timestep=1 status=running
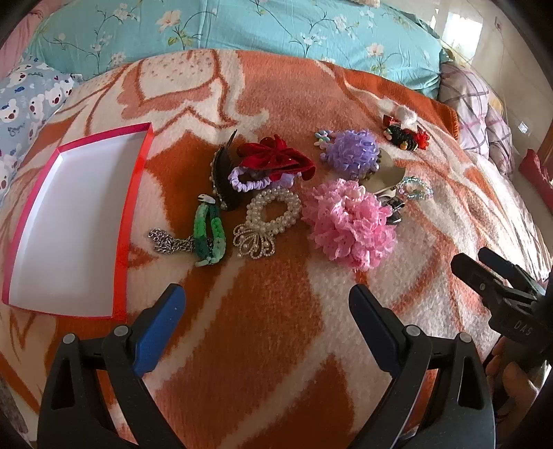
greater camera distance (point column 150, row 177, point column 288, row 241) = Point column 150, row 177
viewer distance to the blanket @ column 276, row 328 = 15.6 centimetres
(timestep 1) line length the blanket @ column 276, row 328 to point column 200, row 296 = 7.8 centimetres
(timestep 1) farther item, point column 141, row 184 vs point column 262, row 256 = Point column 141, row 184
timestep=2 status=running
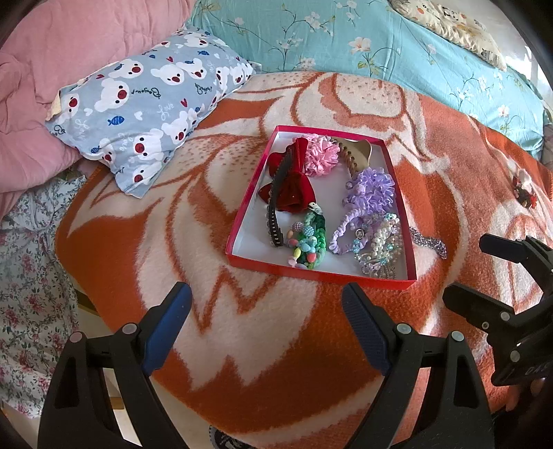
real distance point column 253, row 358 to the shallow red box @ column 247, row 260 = 10.6 centimetres
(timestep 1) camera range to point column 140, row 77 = 36.0 centimetres
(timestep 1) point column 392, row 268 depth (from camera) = 18.2 centimetres
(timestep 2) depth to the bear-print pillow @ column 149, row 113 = 31.7 centimetres
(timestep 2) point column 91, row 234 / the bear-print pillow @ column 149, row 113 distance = 25.0 centimetres
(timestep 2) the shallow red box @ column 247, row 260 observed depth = 22.0 centimetres
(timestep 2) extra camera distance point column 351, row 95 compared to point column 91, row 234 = 16.8 centimetres
